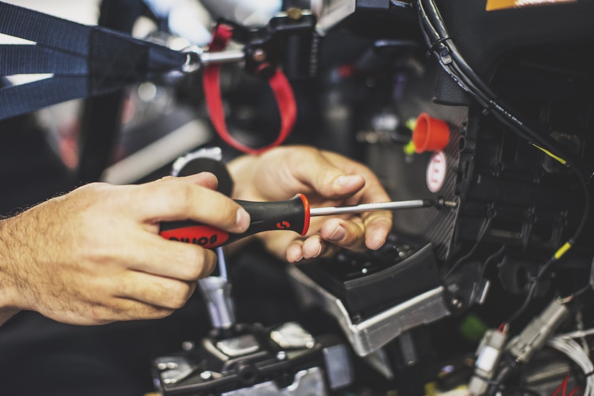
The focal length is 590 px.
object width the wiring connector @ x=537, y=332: 0.8 inches
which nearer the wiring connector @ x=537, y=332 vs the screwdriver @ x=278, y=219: the screwdriver
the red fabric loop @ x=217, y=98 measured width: 3.2 inches
